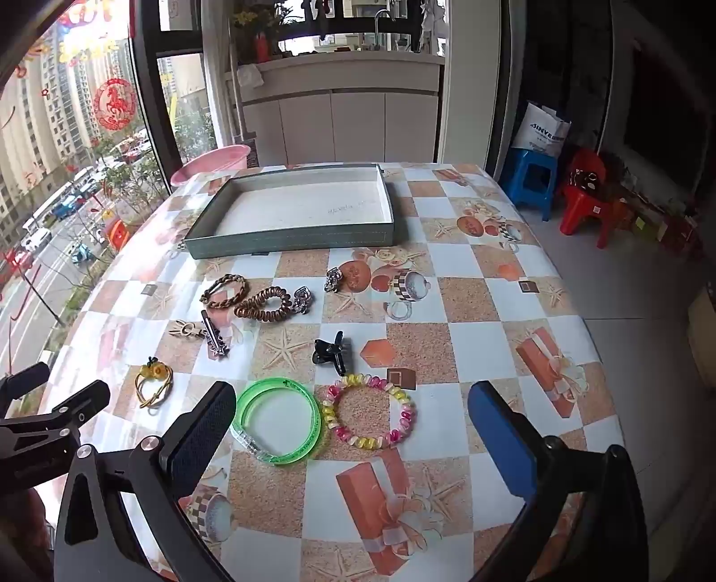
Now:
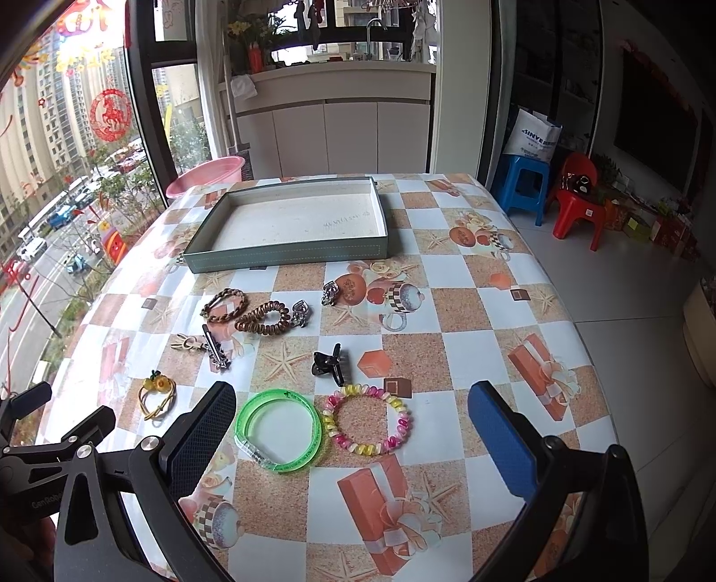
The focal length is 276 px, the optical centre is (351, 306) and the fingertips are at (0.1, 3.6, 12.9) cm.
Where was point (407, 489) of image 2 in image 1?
[408, 486]
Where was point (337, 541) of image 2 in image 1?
[334, 538]
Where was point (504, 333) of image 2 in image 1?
[512, 325]
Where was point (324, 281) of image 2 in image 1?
[327, 267]
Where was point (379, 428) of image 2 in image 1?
[381, 421]
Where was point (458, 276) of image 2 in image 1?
[465, 266]
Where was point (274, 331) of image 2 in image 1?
[274, 317]
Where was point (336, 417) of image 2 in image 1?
[336, 407]
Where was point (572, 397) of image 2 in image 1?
[579, 394]
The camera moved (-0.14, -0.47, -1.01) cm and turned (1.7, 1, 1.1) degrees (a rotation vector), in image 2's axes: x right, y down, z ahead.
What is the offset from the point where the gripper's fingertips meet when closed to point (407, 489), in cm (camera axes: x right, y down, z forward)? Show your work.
In image 1: (408, 486)
Lens distortion: too large to triangulate
Depth by eye: about 17.8 cm
Right of the camera: about 4.4 cm
Down from the camera: about 14.4 cm
From the fingertips = (right, down, depth) - fingertips = (4.4, 14.4, 17.8) - (0.1, 3.6, 12.9) = (4.3, 10.8, 4.9) cm
Would the fingertips close on that exact spot? no
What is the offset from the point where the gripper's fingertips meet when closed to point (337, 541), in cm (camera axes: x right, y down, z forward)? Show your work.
In image 1: (334, 538)
Lens distortion: too large to triangulate
Depth by eye: about 15.0 cm
Right of the camera: about -1.0 cm
Down from the camera: about 17.6 cm
From the fingertips = (right, down, depth) - fingertips = (-1.0, 17.6, 15.0) - (0.1, 3.6, 12.9) = (-1.1, 14.0, 2.1) cm
Would the fingertips close on that exact spot? no
